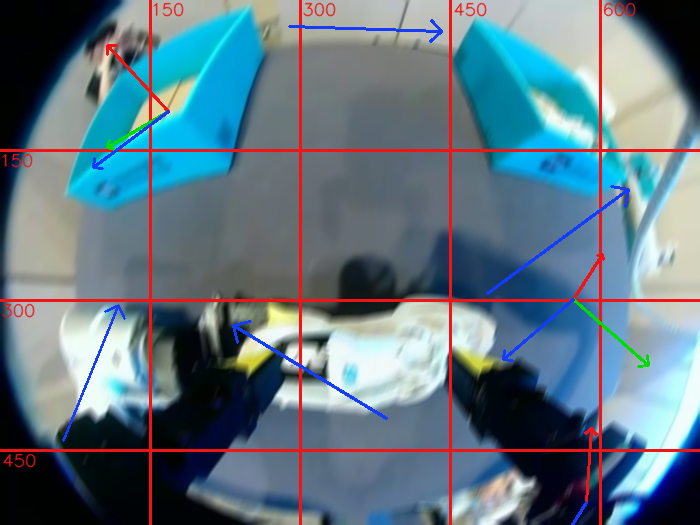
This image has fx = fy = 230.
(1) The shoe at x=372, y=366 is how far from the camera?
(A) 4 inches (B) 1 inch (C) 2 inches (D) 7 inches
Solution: D
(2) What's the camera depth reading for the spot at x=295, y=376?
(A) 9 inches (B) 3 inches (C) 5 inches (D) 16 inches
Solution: A
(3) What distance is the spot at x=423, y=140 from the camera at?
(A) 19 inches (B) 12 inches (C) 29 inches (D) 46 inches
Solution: B
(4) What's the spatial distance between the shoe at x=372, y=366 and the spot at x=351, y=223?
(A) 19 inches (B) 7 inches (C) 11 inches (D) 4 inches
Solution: B
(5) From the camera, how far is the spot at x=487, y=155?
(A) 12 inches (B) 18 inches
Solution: A
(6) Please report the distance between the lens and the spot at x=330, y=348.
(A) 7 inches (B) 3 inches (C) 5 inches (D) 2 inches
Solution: A
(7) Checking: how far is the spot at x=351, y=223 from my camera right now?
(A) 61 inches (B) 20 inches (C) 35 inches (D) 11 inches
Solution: D
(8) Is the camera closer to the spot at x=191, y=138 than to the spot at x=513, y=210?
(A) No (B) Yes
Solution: B
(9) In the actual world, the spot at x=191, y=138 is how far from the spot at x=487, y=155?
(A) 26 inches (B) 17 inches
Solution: B
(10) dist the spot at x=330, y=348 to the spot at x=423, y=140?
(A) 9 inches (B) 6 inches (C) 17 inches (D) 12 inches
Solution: D
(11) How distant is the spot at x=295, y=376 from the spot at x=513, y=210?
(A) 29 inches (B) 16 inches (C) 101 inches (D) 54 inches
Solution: B
